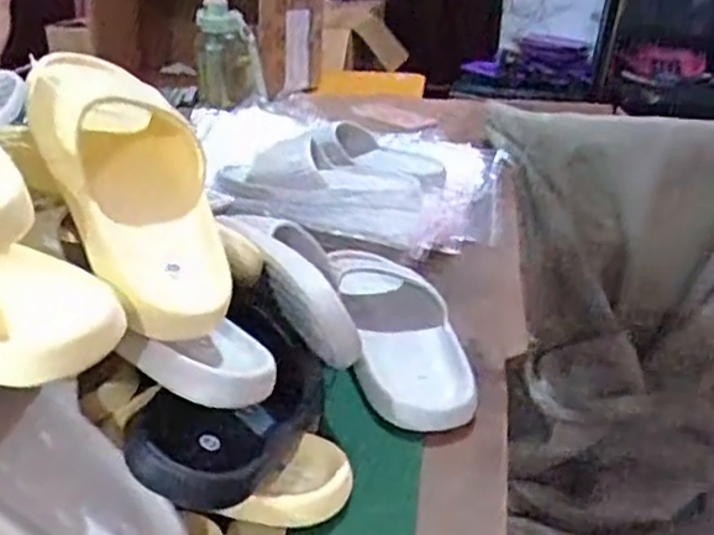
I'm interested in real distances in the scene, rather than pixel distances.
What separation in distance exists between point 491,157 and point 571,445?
60.1 cm

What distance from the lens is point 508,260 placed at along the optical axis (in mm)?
974

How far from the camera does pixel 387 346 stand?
0.697 m

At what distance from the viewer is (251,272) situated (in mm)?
574

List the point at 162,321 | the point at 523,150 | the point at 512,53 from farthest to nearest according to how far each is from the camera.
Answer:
the point at 512,53 → the point at 523,150 → the point at 162,321

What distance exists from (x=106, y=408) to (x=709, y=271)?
1.158 meters

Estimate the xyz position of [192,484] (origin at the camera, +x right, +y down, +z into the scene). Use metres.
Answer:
(-0.094, 0.125, 0.449)

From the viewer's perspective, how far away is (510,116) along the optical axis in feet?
4.040

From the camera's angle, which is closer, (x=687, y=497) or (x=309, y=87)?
(x=687, y=497)

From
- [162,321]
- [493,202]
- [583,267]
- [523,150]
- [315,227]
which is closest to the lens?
[162,321]

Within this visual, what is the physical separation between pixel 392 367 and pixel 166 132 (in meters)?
0.266

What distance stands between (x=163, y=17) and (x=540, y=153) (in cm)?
81.4

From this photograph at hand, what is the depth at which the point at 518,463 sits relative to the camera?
141.6 centimetres

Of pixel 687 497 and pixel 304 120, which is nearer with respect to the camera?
pixel 304 120

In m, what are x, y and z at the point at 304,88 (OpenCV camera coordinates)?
(-0.112, -0.383, 1.678)

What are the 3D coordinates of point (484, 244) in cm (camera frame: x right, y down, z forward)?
(16.2, -3.0, 99.6)

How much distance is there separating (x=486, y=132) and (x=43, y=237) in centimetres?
93.7

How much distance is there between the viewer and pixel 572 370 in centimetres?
132.5

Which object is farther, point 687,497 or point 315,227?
point 687,497

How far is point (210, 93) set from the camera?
54.91 inches

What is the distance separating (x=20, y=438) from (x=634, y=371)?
1101mm

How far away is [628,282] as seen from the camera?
1390 mm

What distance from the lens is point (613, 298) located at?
1404mm
